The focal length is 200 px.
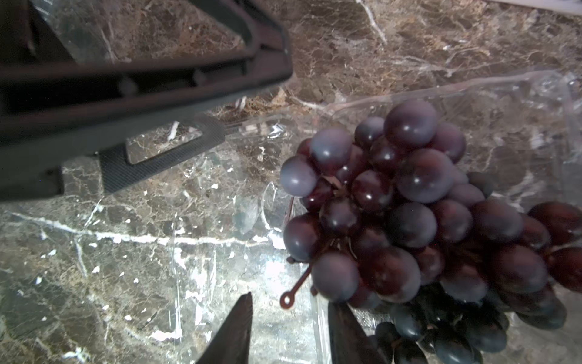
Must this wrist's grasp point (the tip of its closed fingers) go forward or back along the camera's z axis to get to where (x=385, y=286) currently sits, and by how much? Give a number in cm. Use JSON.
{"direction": "back", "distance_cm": 1.8}

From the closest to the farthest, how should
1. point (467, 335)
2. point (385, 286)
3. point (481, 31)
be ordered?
1. point (385, 286)
2. point (467, 335)
3. point (481, 31)

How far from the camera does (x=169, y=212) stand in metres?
0.193

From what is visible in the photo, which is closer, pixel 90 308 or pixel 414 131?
pixel 414 131

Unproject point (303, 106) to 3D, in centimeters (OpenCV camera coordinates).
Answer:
(1.4, -6.6, 17.9)

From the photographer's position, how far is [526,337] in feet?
0.492

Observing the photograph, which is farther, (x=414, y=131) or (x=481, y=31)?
(x=481, y=31)

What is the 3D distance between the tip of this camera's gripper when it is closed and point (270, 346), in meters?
0.112

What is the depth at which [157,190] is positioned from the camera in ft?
0.641

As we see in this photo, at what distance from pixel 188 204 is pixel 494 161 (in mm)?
258

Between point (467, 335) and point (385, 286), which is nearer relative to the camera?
point (385, 286)

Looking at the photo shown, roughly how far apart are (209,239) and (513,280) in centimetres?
19.4

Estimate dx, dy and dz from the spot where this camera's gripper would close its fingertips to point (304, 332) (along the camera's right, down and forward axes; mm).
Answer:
(14, 63, 77)

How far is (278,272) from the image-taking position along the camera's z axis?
17.7cm

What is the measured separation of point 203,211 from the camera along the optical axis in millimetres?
189

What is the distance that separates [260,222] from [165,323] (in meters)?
0.126

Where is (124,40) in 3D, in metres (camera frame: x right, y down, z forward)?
(-0.165, -0.138, 0.206)

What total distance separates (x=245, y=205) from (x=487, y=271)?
6.25 inches

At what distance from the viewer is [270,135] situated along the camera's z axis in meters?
0.183

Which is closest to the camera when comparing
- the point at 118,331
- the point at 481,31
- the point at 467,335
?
the point at 467,335

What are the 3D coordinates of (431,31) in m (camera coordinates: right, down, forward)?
(0.118, -0.120, 0.167)

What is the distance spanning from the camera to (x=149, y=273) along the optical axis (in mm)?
193

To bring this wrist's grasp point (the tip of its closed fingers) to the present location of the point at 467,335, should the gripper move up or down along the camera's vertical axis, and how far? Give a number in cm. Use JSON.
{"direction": "down", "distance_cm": 2.6}

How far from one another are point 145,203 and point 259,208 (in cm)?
11.4

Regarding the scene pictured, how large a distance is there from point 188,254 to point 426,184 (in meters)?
0.191

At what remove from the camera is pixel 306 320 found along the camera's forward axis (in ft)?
0.564

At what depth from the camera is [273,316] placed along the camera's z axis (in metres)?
0.176
